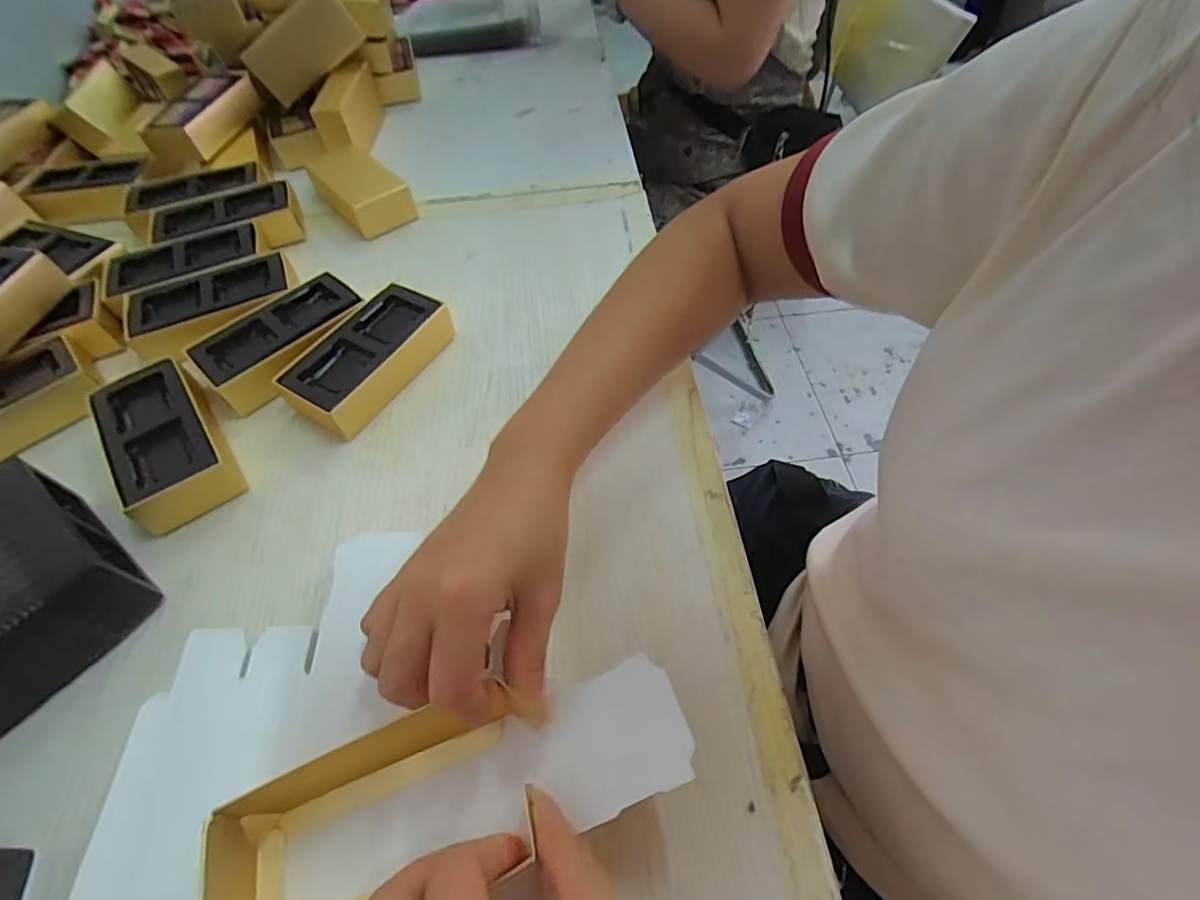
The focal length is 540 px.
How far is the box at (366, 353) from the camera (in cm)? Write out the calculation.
Endpoints: (304, 417), (433, 298)
Real size ≈ 12.3 cm
Size in the image = √((433 − 304)² + (417 − 298)²) = 176 px
Distance = focal length × real size / size in the image = 540 × 12.3 / 176 = 37.7 cm
